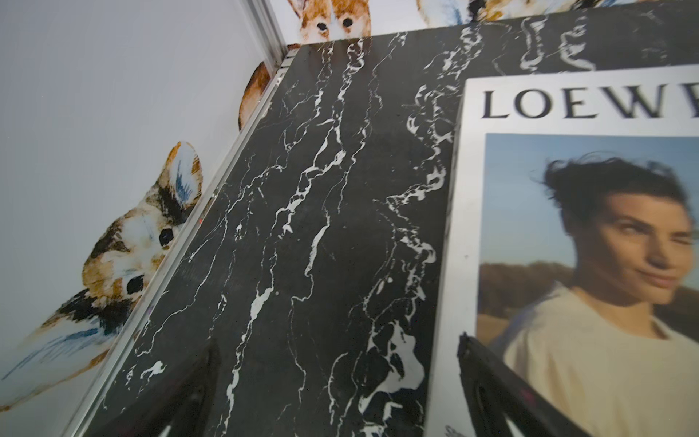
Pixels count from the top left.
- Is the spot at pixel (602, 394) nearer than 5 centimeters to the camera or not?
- No
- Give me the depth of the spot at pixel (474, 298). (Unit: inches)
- Approximately 5.4 inches
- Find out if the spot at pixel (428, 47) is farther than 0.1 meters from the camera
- Yes
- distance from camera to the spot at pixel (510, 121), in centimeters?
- Approximately 18.5 centimeters
